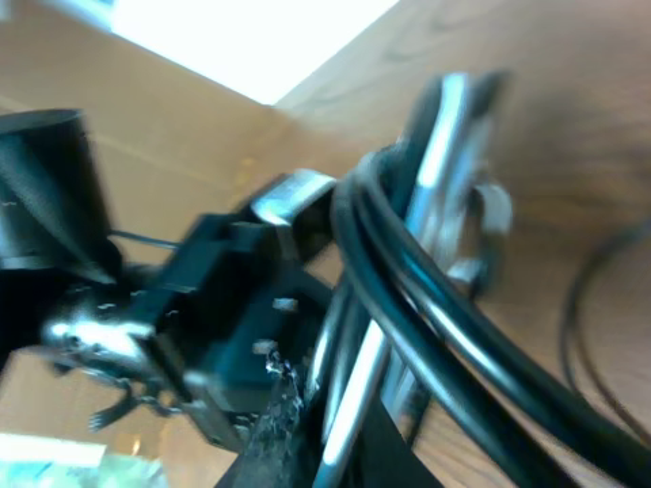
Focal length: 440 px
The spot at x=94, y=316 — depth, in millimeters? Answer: 185 millimeters
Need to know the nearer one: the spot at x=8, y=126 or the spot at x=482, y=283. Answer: The spot at x=8, y=126
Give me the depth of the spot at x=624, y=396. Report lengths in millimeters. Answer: 215 millimeters
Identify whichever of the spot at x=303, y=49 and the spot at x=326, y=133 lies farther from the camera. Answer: The spot at x=303, y=49
